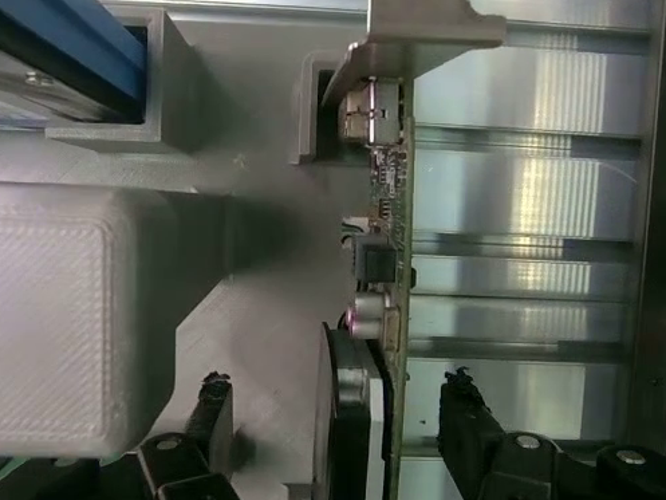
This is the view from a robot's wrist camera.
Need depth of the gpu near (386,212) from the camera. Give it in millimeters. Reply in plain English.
The estimated depth of the gpu near (386,212) from the camera is 127 mm.
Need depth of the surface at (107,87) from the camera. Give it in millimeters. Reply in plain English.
The estimated depth of the surface at (107,87) from the camera is 126 mm.
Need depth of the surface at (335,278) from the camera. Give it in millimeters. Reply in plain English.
The estimated depth of the surface at (335,278) from the camera is 195 mm.
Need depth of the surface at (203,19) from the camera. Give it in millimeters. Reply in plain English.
The estimated depth of the surface at (203,19) from the camera is 188 mm.
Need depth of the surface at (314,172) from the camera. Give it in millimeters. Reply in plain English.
The estimated depth of the surface at (314,172) from the camera is 191 mm.
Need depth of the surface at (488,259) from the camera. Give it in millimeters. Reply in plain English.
The estimated depth of the surface at (488,259) from the camera is 203 mm.
